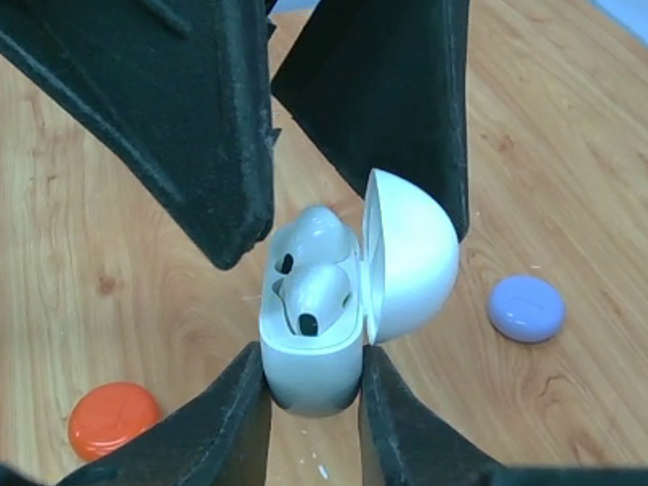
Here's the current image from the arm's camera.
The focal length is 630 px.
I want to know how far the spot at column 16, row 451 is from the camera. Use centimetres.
34.5 cm.
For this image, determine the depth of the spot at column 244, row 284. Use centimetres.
43.3 cm.
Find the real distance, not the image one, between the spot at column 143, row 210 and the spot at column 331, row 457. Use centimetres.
24.6 cm.
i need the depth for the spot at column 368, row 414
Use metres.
0.099 m.
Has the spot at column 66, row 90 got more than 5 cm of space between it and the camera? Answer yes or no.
Yes.
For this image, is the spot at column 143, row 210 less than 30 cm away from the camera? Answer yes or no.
No.
